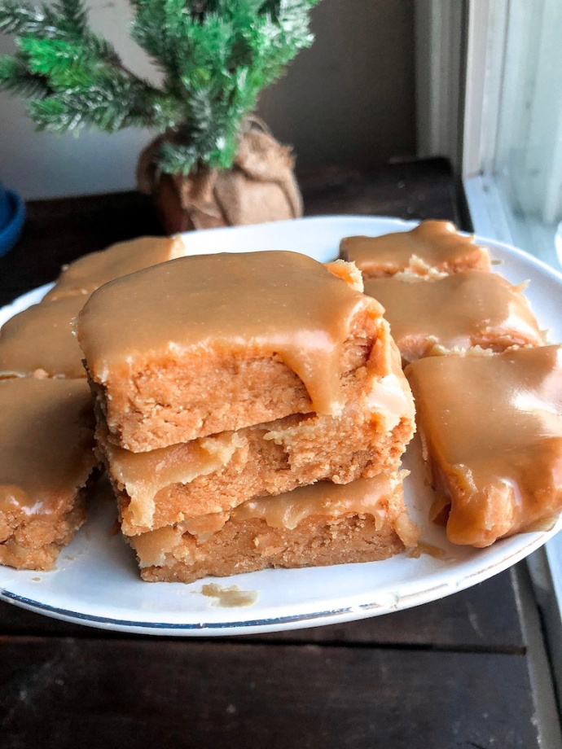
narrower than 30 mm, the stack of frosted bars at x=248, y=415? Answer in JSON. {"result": false}
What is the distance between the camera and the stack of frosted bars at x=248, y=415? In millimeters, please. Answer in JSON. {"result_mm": 221}
